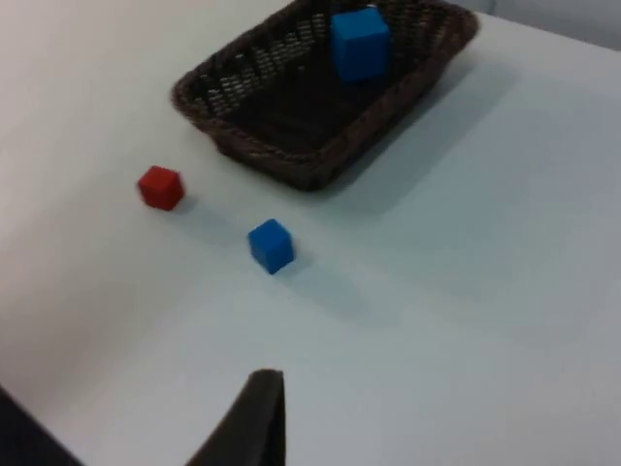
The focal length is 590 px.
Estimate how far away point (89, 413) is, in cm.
42.7
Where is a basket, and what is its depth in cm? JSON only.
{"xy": [292, 165], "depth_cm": 50.0}
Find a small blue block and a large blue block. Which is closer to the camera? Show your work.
Small blue block: pixel (272, 244), depth ≈ 48.1 cm
Large blue block: pixel (361, 43), depth ≈ 60.9 cm
Compare the depths: 48.1 < 60.9
Closer to the camera: small blue block
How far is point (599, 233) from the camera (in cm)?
50.5
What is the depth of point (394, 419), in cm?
40.8
